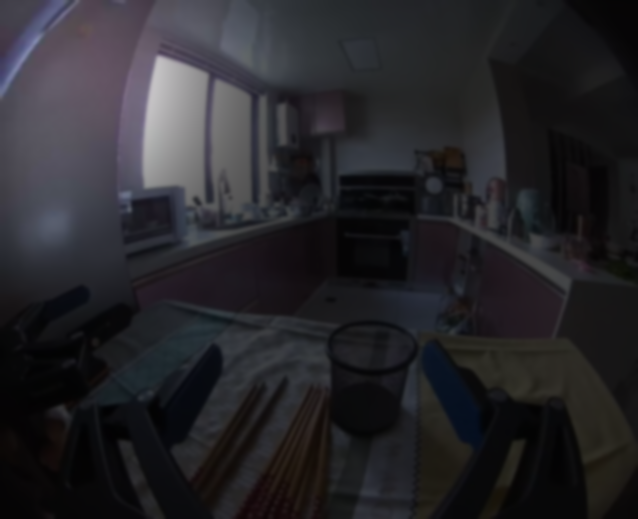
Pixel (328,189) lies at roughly 285 cm from the camera.
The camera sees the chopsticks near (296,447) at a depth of 20 cm.
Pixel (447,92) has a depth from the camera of 192 cm.
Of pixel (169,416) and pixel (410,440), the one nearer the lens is pixel (169,416).
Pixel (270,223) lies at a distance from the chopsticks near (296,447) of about 139 cm.
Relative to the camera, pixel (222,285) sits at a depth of 103 cm.
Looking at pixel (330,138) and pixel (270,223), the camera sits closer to pixel (270,223).
